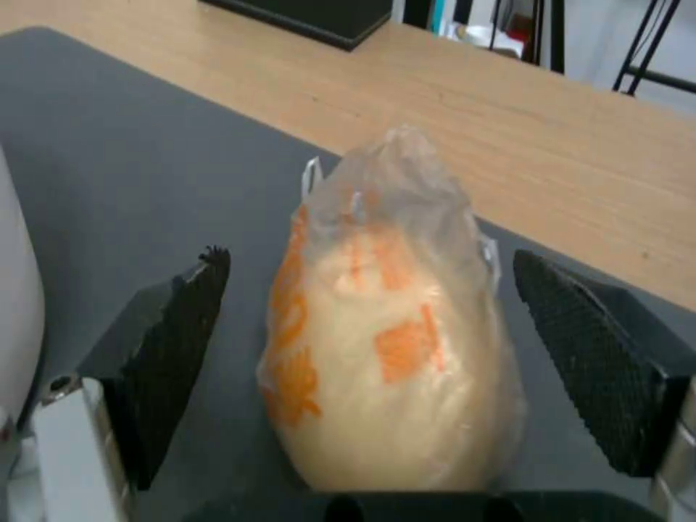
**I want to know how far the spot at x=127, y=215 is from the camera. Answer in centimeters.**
17.1cm.

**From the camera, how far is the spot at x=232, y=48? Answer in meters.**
0.306m.

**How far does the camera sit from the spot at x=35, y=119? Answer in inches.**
8.4in.

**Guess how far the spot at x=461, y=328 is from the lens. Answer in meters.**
0.095m.

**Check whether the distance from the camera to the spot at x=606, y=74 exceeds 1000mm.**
Yes.

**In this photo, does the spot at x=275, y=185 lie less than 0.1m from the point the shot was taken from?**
No.

